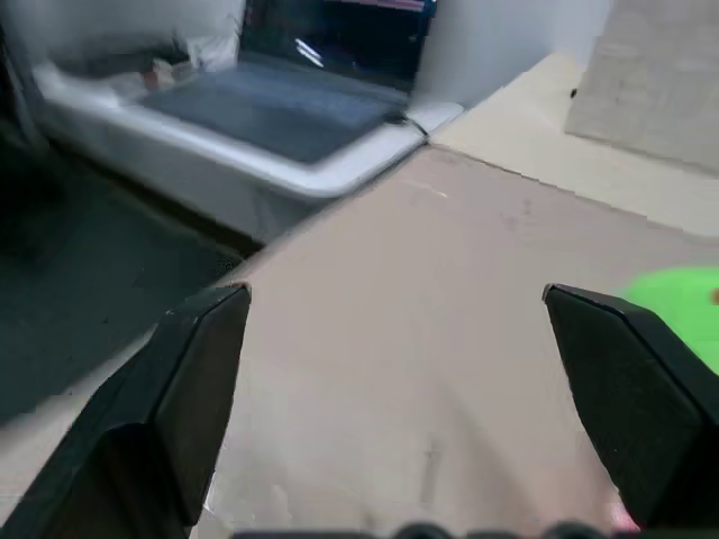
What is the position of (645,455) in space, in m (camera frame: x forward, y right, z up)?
(0.068, 0.044, -0.029)

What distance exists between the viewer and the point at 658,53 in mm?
358

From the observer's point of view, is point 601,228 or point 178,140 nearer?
point 601,228

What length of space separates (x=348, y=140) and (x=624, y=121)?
0.308 meters

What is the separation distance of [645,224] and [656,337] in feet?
0.908

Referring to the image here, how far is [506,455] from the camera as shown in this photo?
0.153 m

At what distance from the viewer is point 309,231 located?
0.264 meters

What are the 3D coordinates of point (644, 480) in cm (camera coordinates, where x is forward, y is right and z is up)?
(6.8, 4.4, -3.2)

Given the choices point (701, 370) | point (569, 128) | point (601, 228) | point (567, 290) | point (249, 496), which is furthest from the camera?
point (569, 128)

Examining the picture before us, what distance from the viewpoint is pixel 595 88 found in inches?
15.49

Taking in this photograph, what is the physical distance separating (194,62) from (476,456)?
2.852 feet

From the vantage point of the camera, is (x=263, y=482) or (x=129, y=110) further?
(x=129, y=110)

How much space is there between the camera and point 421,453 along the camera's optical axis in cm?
15.1

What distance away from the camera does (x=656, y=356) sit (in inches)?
2.66

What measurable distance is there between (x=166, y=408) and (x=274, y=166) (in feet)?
1.551

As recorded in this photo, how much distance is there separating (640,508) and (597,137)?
418 mm

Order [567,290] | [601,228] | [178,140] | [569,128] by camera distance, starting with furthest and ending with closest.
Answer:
[178,140] → [569,128] → [601,228] → [567,290]

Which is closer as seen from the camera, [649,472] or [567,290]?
[649,472]

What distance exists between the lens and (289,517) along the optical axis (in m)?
0.131

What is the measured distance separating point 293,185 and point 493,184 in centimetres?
22.7

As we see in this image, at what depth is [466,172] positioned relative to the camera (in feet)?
1.139

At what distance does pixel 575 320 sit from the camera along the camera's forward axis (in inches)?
3.59

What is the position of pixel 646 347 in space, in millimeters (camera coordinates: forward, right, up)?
(70, 45, -12)
